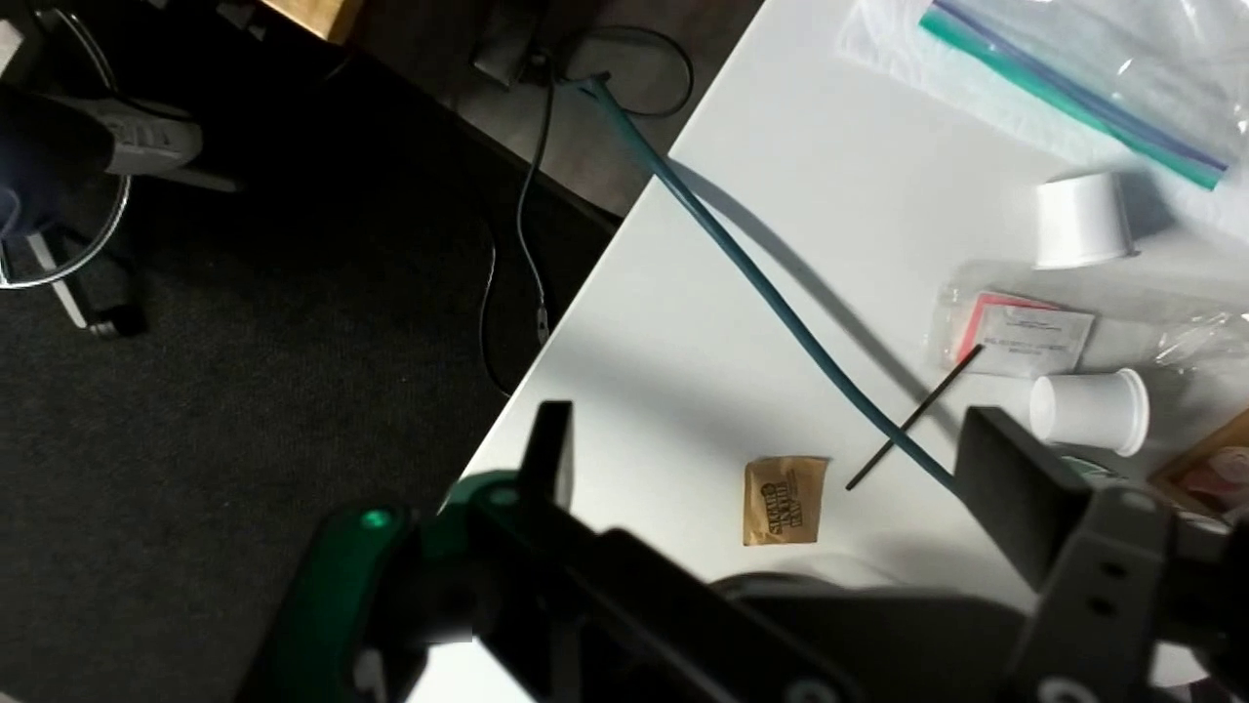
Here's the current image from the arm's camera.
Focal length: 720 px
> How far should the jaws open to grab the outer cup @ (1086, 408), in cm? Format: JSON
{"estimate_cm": 3.9}
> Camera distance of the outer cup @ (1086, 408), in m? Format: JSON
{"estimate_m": 0.396}
